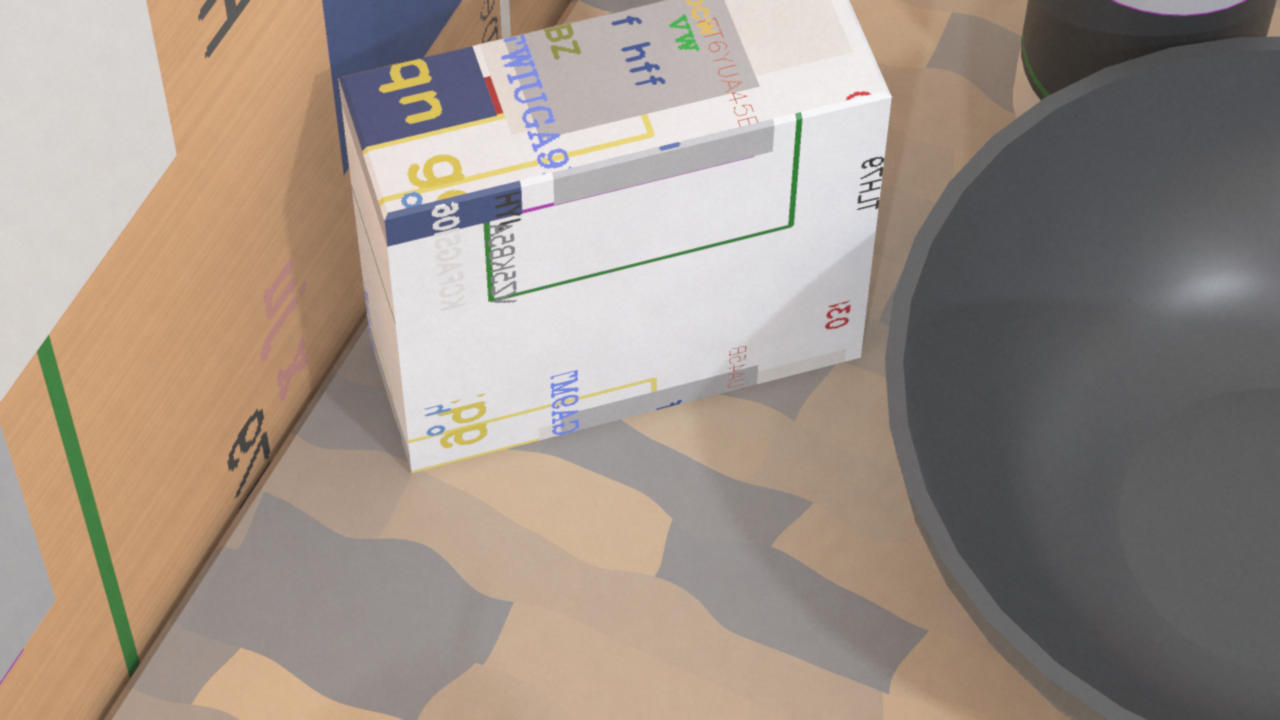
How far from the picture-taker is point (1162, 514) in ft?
1.82

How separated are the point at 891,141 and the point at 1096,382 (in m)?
0.07

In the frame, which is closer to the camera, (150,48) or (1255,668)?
(150,48)

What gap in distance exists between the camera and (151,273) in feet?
1.60

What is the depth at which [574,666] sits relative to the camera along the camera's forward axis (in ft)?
1.77

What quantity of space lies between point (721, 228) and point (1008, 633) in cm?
8.6

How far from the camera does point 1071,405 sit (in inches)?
22.11

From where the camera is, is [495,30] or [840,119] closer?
[840,119]

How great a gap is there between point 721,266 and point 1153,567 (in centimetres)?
9.2

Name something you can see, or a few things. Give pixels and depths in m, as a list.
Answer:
- box (614,216): 0.514 m

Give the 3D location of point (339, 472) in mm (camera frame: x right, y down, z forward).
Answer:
(-54, 20, 562)

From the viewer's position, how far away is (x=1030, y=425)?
55.5cm

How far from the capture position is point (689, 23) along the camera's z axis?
51.6 cm

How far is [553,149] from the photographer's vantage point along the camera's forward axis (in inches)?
19.78

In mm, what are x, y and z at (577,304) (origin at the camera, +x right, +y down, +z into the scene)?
(-11, -9, 532)

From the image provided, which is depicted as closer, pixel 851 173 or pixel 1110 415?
pixel 851 173

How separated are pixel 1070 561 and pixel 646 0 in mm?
149

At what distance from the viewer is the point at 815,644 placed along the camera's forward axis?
544 mm
